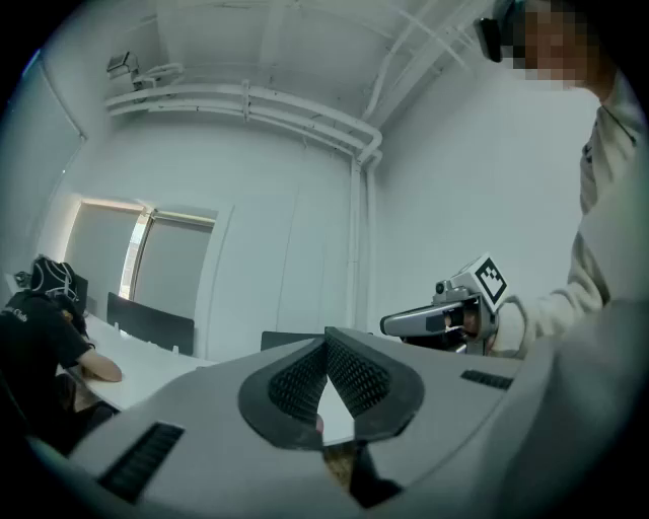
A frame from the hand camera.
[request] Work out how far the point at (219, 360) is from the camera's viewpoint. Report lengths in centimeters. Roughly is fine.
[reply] The depth is 80cm.
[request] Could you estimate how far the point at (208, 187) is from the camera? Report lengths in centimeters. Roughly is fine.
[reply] Estimated at 100cm.
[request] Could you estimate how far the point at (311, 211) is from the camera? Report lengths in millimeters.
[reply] Approximately 1288mm.
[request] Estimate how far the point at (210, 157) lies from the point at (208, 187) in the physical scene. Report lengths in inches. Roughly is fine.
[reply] approx 14in
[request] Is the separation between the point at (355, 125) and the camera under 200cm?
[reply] yep
